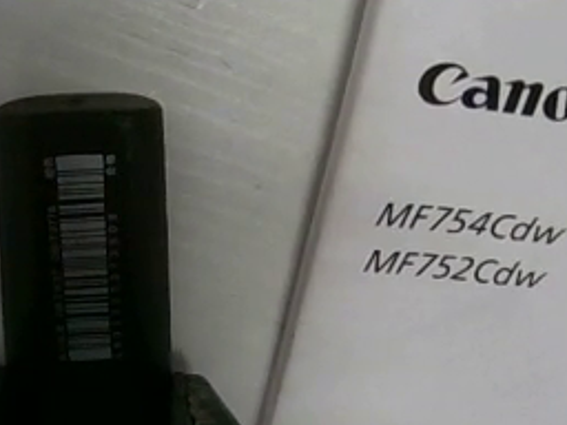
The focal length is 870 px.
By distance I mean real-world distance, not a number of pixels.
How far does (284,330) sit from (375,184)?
0.097 ft

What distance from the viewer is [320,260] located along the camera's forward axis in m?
0.143

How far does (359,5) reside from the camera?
0.132 m

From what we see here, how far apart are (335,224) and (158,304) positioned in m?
0.031

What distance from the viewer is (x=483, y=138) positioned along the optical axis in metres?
0.139

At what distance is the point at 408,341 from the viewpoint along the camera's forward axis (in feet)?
0.498

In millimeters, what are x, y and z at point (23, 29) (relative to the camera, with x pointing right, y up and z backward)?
(-37, 26, -122)

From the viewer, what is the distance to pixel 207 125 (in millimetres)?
134

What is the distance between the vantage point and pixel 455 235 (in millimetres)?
145

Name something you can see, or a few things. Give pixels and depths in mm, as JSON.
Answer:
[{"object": "orange-capped highlighter", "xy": [85, 397], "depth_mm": 129}, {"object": "booklet", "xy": [561, 308], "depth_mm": 153}]

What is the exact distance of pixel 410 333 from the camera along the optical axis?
15.1 cm

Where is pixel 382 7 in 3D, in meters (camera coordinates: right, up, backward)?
(0.013, 0.028, -0.129)

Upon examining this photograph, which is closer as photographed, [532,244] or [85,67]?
[85,67]

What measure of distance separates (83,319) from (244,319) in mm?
32

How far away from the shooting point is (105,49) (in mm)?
126

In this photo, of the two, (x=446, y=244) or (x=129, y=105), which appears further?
(x=446, y=244)

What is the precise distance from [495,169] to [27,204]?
0.071 metres
